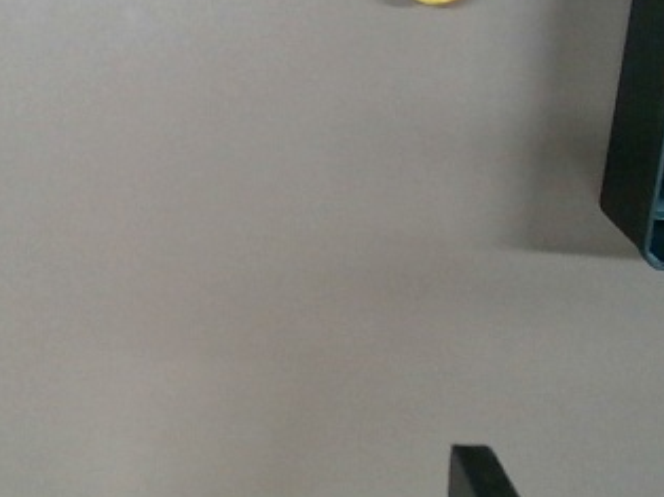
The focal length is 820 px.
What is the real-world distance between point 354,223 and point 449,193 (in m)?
0.072

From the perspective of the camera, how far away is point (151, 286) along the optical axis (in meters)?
0.616

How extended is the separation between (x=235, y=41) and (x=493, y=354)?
30.3cm

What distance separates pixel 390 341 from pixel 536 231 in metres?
0.135

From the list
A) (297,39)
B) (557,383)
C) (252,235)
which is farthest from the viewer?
(557,383)

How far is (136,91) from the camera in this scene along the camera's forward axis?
1.885 ft

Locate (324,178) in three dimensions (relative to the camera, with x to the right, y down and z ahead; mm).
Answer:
(-6, -51, 598)

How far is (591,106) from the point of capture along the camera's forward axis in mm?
594

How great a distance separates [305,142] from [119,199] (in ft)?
0.473

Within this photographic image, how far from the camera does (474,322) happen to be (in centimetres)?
63.4

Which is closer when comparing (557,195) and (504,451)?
(557,195)

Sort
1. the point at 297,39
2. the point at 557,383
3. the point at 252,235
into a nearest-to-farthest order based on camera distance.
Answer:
the point at 297,39 → the point at 252,235 → the point at 557,383

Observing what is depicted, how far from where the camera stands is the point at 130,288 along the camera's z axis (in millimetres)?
616

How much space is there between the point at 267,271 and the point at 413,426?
0.168m

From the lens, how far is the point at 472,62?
58.0cm

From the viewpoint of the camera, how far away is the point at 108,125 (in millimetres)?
581

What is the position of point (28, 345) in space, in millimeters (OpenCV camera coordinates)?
(-236, 76, 627)

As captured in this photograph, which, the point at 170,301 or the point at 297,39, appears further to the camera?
the point at 170,301

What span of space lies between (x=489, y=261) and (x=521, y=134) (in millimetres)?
96

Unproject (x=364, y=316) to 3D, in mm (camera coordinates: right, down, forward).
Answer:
(23, 50, 629)

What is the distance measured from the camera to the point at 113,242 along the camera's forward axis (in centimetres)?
60.6

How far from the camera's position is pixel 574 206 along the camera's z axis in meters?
0.614

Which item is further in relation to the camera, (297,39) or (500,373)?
(500,373)
